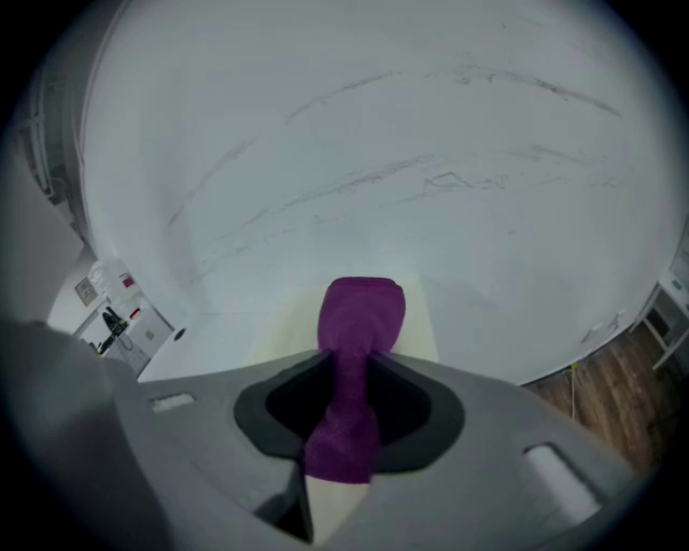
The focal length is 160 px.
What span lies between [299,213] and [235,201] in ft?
0.40

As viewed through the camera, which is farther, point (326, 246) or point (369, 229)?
point (326, 246)

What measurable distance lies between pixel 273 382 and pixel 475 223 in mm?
271

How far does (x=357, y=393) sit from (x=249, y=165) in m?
0.30

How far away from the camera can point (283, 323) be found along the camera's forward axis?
0.30m

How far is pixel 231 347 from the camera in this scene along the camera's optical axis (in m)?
0.33

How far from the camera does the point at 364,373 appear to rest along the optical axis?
9.9 centimetres

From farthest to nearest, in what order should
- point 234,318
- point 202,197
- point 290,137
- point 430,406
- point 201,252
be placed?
point 234,318 → point 201,252 → point 202,197 → point 290,137 → point 430,406

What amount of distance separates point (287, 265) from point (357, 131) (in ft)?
0.77

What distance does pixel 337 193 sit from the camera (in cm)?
20.1

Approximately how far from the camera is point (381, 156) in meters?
0.17

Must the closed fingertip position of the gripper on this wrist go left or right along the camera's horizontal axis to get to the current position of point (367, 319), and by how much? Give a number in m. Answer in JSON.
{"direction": "right", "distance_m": 0.024}

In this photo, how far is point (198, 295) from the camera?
442mm

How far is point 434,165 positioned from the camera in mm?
159

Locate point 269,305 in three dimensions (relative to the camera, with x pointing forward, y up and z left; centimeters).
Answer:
(36.9, -7.7, 18.1)

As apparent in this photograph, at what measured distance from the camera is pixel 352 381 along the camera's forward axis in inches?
3.86

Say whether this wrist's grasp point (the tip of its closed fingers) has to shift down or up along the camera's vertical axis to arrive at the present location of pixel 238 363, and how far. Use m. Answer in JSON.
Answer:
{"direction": "down", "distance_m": 0.138}

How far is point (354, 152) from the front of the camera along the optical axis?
16.9cm

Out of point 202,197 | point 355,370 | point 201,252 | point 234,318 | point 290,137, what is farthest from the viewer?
point 234,318

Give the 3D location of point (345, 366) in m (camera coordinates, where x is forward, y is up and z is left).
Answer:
(0.100, -0.063, 0.000)

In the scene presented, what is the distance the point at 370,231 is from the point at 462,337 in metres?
0.28

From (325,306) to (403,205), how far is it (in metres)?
0.16

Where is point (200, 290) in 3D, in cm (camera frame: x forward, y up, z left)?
(41.7, -5.4, 45.8)

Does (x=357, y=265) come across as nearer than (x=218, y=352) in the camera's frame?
Yes

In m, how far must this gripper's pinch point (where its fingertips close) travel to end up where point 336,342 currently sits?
0.005

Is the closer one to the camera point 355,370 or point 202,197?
point 355,370

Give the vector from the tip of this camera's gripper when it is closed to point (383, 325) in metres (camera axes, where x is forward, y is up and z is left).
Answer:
(0.016, 0.012, -0.038)
